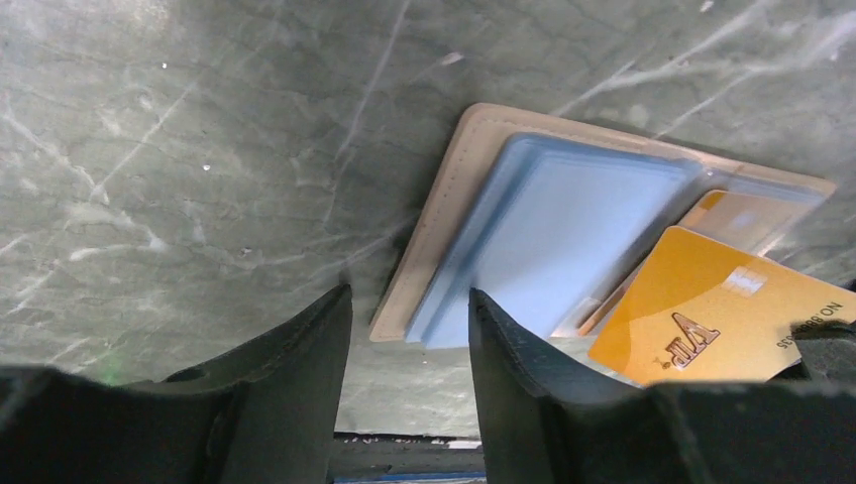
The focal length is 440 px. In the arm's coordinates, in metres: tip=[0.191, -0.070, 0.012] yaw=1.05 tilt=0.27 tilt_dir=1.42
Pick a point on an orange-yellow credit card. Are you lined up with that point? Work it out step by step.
Orange-yellow credit card: pixel (715, 303)
Where the gripper would land: (407, 290)
Offset right in the picture: about 0.102 m
Offset up in the picture: about 0.000 m
Picture right, in the arm's axes = (cos(yaw), sin(yaw)) = (cos(1.05), sin(1.05)) = (0.498, 0.867)
Picture up, in the arm's axes = (-sin(yaw), cos(yaw)) = (-0.867, 0.498)
Move = offset right * picture right + offset up * picture up = 0.102 * (0.498, 0.867) + 0.000 * (-0.867, 0.498) = (0.051, 0.088) m
New position = tip + move = (0.191, -0.070) + (0.051, 0.088) = (0.242, 0.018) m
Distance to move = sqrt(0.051^2 + 0.088^2) = 0.102 m
Lined up (within 0.02 m)? 0.102 >= 0.02, so no
